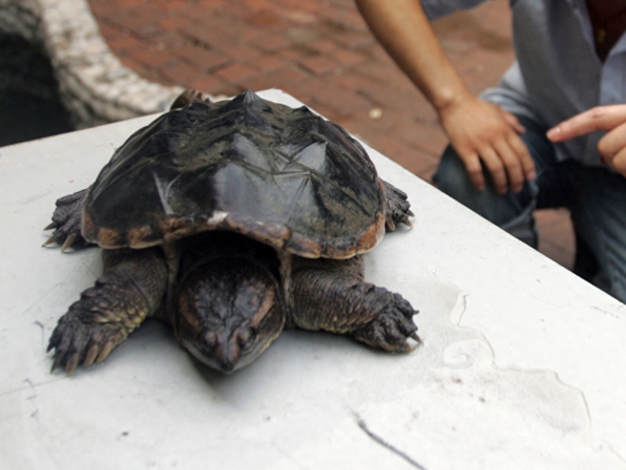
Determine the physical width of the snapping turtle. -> 32.0 centimetres
